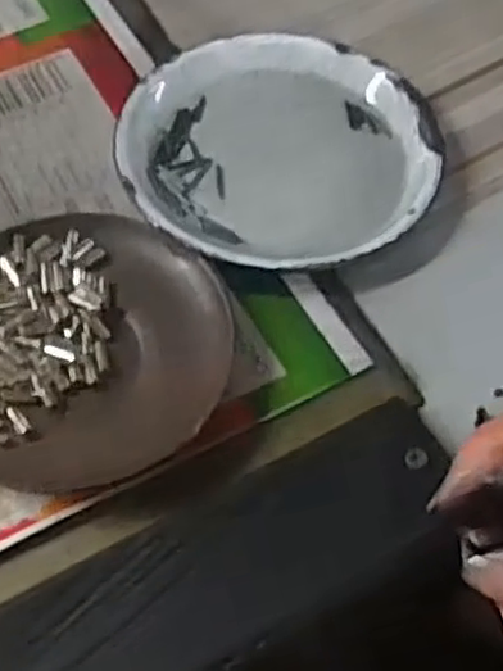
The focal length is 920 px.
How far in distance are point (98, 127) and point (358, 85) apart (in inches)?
4.72

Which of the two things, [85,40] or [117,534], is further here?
[85,40]

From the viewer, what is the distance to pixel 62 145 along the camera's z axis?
405 millimetres

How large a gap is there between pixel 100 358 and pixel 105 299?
0.98 inches

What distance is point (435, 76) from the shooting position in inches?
17.26

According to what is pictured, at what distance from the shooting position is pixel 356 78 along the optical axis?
42.7 cm

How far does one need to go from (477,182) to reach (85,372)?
18.7 centimetres

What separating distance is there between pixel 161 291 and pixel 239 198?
0.214ft

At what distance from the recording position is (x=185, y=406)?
1.074ft

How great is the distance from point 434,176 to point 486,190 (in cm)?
2.5

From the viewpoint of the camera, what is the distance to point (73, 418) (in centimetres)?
32.6

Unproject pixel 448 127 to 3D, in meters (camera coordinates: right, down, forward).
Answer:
(0.088, -0.093, 0.420)

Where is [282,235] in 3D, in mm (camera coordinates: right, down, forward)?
(13, -41, 381)

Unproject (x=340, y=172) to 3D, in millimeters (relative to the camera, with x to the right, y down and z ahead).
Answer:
(38, -70, 402)

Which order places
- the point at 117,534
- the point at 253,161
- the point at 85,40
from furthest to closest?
1. the point at 85,40
2. the point at 253,161
3. the point at 117,534

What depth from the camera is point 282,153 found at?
0.406 m

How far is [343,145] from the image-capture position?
41.1 cm

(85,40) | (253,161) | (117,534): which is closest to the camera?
(117,534)

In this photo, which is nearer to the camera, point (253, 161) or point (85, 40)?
point (253, 161)

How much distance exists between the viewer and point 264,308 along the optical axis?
0.359 m

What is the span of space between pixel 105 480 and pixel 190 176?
145 mm

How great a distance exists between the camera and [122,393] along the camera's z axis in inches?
13.14
